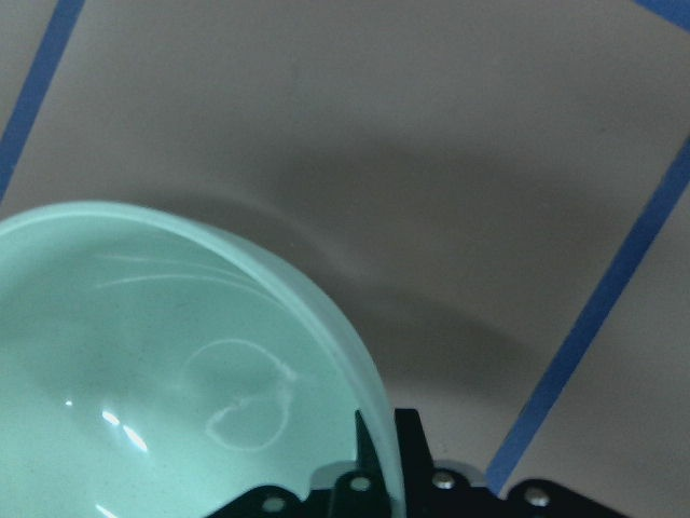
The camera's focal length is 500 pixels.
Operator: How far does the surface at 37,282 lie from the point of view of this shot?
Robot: 16.3 centimeters
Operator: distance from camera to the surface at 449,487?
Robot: 11.1 centimeters
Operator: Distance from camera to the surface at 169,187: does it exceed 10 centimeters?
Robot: Yes
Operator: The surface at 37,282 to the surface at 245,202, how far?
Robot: 7.5 centimeters
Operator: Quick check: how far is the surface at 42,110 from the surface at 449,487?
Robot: 19.7 centimeters
